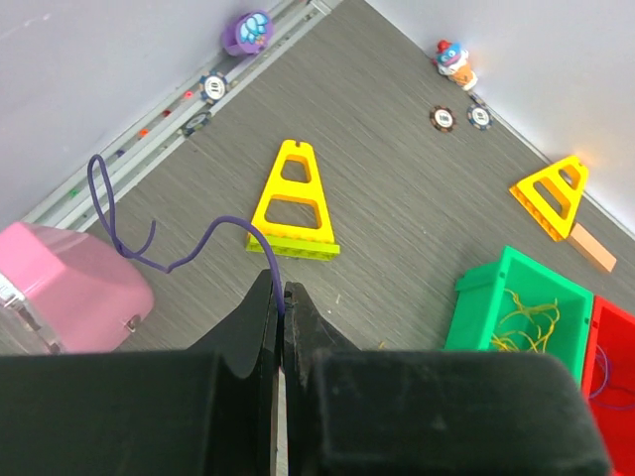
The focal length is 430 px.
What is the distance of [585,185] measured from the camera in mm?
653

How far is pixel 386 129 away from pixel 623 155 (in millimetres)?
321

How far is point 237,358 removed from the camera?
7.9 centimetres

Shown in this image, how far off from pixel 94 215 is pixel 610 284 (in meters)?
0.659

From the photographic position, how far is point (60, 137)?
15.43 inches

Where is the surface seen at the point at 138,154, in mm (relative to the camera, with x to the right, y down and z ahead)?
(-197, -92, 457)

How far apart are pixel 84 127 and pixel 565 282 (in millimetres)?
533

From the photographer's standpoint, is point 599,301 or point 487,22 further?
point 487,22

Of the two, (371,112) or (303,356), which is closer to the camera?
(303,356)

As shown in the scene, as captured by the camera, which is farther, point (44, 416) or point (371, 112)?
point (371, 112)

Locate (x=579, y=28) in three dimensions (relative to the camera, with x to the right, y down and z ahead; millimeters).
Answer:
(303, -243, 512)

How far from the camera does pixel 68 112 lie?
0.378 m

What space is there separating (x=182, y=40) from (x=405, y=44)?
1.055ft

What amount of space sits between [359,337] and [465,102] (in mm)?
375

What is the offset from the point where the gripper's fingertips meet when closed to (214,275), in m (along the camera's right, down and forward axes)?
(-0.094, 0.020, 0.289)

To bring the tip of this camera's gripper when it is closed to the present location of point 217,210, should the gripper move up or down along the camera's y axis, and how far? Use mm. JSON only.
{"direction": "up", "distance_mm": 48}

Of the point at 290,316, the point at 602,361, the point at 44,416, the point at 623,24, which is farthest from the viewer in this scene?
the point at 602,361

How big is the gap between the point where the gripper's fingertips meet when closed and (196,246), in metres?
0.302

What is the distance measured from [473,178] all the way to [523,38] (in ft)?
0.599

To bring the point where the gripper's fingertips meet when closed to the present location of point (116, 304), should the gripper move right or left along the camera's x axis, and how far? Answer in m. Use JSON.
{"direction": "left", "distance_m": 0.143}

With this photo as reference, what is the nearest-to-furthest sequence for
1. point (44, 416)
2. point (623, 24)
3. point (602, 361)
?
point (44, 416)
point (623, 24)
point (602, 361)

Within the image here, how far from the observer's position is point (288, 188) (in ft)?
1.562

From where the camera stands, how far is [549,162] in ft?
2.106

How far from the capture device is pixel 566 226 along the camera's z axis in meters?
0.592

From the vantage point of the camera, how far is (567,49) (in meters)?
0.536

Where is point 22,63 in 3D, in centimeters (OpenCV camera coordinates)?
(-21.2, -12.5, 29.2)

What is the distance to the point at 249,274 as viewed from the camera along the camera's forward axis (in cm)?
45.0
